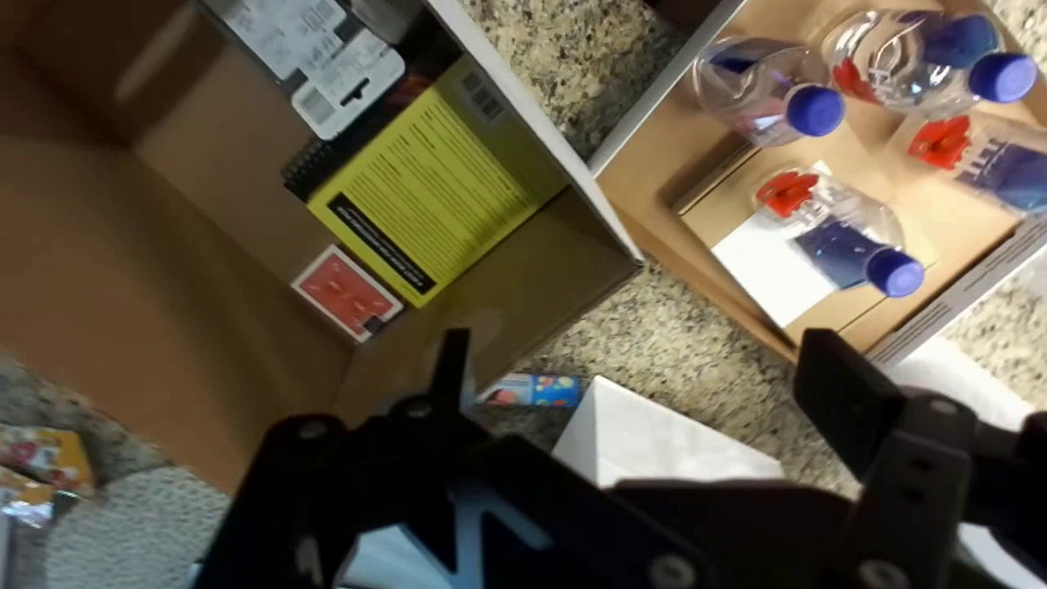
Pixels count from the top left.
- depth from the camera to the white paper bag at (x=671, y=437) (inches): 24.5
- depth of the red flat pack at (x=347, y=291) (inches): 23.0
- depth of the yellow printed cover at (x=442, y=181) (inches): 20.7
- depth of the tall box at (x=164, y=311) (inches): 17.9
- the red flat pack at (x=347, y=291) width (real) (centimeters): 9.1
